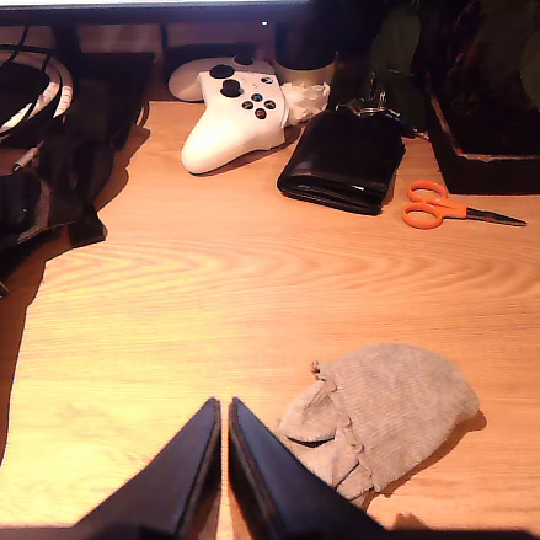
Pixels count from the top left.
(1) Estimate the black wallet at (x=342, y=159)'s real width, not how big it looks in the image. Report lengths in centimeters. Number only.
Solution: 8.9
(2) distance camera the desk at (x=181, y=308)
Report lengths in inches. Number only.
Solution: 16.5
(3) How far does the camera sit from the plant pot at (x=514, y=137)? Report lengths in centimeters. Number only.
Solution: 44.9
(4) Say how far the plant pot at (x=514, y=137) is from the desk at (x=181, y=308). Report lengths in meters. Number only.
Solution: 0.300
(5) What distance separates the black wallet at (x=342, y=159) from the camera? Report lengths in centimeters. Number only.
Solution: 47.2
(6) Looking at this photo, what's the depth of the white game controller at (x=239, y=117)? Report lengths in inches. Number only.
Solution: 19.5
